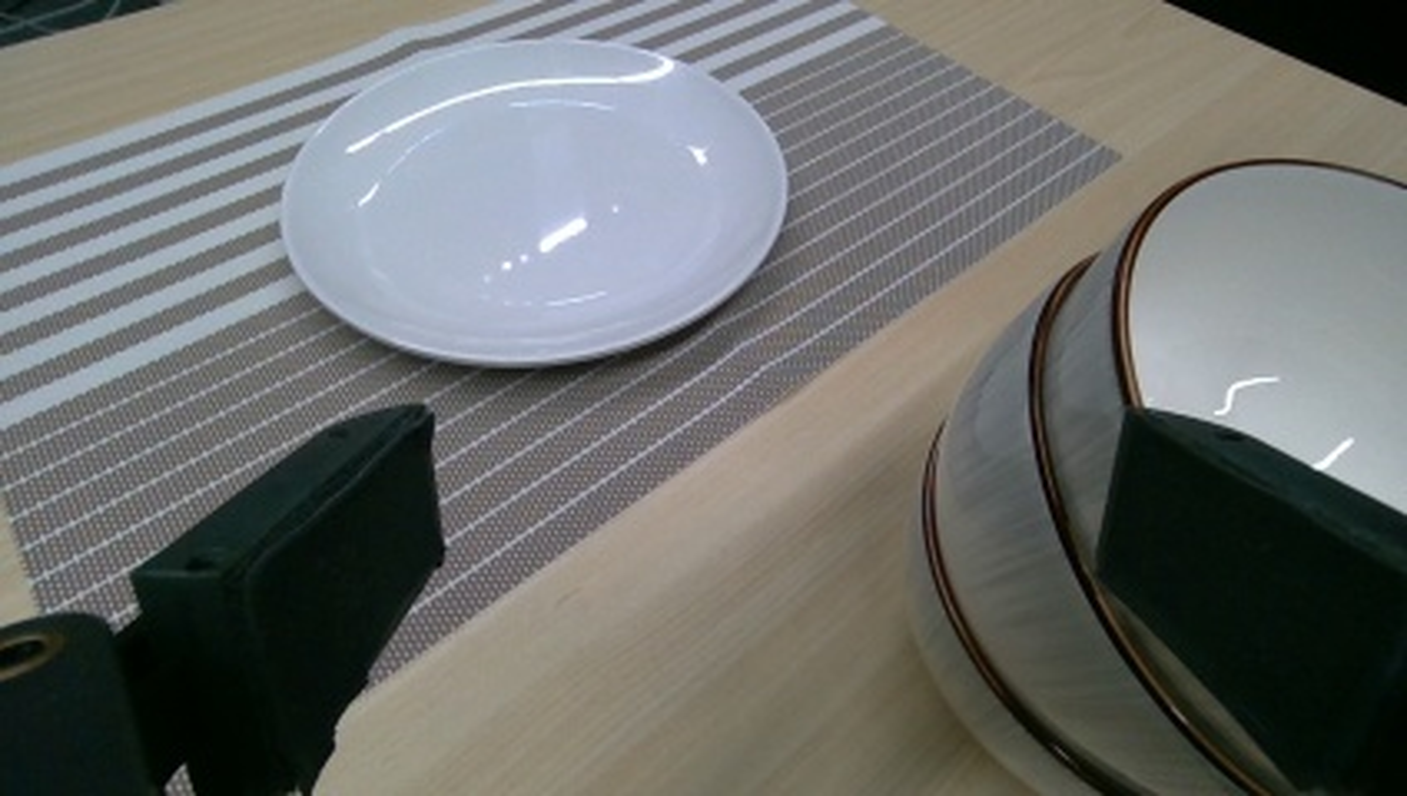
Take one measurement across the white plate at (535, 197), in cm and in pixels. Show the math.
True span ≈ 19.8 cm
Edges: (283, 202), (784, 202)
Span in pixels = 784 - 283 = 501 px
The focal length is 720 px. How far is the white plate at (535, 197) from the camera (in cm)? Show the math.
Distance = focal length · true span / span in pixels = 720 · 19.8 / 501 = 28.5 cm
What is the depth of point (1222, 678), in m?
0.075
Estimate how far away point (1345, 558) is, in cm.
6.1
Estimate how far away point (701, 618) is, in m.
0.210
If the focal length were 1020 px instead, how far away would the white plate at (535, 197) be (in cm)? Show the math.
Distance = focal length · true span / span in pixels = 1020 · 19.8 / 501 = 40.3 cm
